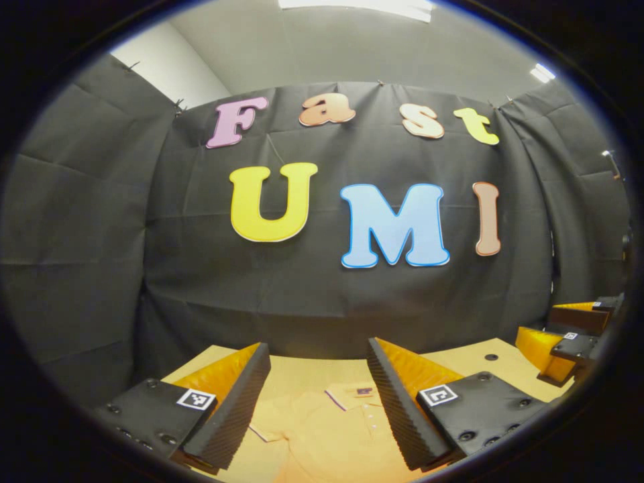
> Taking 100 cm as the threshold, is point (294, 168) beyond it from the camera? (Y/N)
N
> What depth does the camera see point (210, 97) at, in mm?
1113
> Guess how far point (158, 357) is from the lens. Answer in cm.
69.3
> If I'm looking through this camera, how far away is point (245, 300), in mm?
707
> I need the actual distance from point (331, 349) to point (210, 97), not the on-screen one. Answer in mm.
1950
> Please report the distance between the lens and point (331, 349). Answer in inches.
26.3
